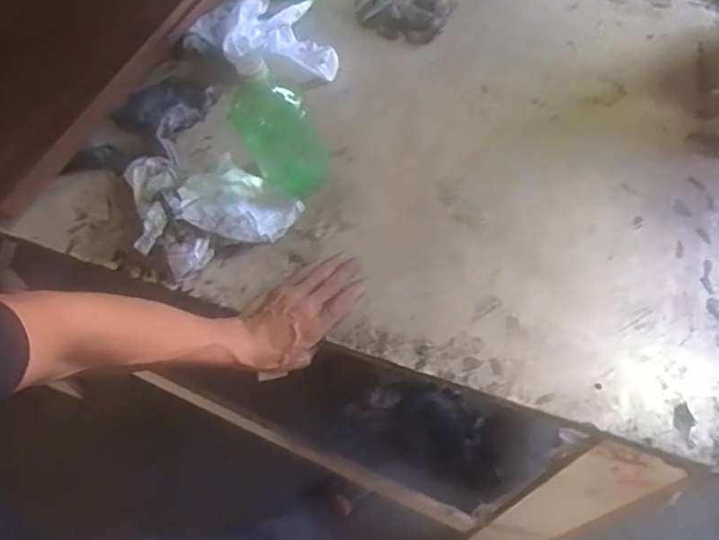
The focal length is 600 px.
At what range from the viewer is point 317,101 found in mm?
911

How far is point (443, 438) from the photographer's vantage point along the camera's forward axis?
1.384 m

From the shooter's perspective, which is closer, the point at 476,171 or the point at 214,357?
the point at 214,357

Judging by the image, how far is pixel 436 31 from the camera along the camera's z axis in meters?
0.965

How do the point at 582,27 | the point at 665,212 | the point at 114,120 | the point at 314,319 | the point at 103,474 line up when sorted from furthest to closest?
1. the point at 103,474
2. the point at 582,27
3. the point at 114,120
4. the point at 665,212
5. the point at 314,319

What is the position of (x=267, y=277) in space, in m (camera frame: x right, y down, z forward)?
(-0.109, 0.009, 0.713)

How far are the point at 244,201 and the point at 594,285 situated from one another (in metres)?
0.443

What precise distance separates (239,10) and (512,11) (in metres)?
0.451

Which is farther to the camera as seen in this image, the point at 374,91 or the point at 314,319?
the point at 374,91

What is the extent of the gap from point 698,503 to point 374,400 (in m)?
0.792

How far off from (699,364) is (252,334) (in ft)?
1.612

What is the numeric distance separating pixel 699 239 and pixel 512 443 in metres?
0.836

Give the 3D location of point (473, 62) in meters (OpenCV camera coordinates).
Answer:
(0.178, -0.324, 0.928)

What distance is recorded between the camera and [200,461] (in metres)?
1.421

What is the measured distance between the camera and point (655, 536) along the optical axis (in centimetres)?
131.3

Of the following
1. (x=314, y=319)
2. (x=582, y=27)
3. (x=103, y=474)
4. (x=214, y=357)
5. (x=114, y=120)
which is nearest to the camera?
(x=214, y=357)

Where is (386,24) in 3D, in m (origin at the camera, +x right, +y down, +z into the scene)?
(0.044, -0.403, 0.975)

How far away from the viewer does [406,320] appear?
68.3 cm

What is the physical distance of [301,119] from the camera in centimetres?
69.9

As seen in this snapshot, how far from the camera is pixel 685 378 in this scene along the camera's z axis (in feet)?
2.099

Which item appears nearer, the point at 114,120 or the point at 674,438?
the point at 674,438

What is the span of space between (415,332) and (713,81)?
0.616 metres

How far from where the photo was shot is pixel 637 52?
921 millimetres
